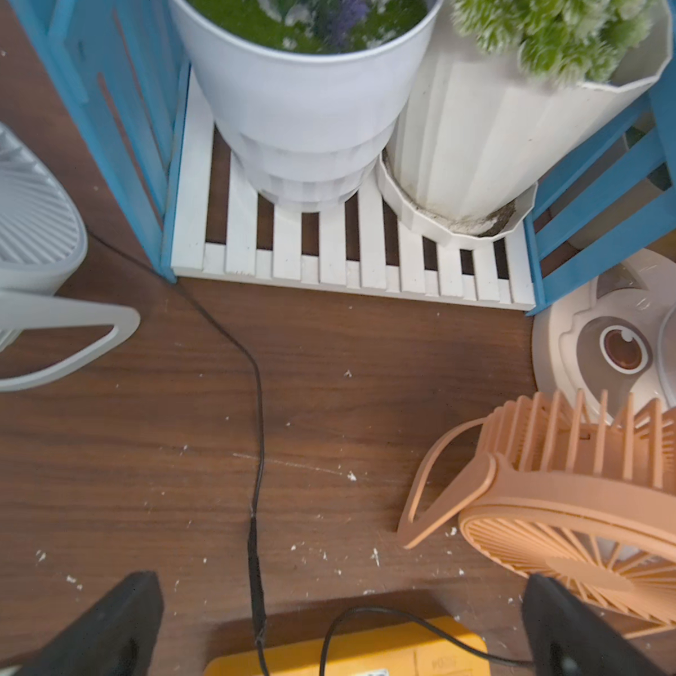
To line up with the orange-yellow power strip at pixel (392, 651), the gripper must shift right.
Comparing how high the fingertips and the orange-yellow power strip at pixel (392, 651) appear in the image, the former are higher.
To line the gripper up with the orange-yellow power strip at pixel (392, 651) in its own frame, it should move 3.0 centimeters to the right and 14.1 centimeters down.
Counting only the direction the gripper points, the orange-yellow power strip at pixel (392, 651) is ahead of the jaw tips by 5.8 centimeters.
